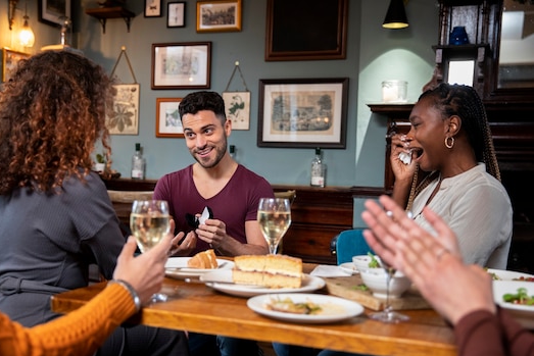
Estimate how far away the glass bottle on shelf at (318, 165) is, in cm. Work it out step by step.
Opposite edges: (319, 148), (317, 186)
Physical span ≈ 33.1 cm
Span in pixels = sqrt((319 - 317)^2 + (186 - 148)^2) = 38 px
Focal length ≈ 610 px
Depth = focal length * physical span / span in pixels = 610 * 33.1 / 38 = 531.3 cm
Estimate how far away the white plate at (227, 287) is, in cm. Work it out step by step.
Opposite edges: (200, 279), (323, 287)
Physical span ≈ 29.6 cm
Span in pixels = sqrt((323 - 200)^2 + (287 - 279)^2) = 123 px
Depth = focal length * physical span / span in pixels = 610 * 29.6 / 123 = 146.8 cm
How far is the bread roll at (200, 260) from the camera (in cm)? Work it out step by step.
Opposite edges: (187, 262), (217, 262)
Physical span ≈ 8.6 cm
Span in pixels = 217 - 187 = 30 px
Depth = focal length * physical span / span in pixels = 610 * 8.6 / 30 = 174.9 cm
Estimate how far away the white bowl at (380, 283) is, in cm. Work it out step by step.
Opposite edges: (363, 282), (411, 282)
Physical span ≈ 10.6 cm
Span in pixels = 411 - 363 = 48 px
Depth = focal length * physical span / span in pixels = 610 * 10.6 / 48 = 134.7 cm
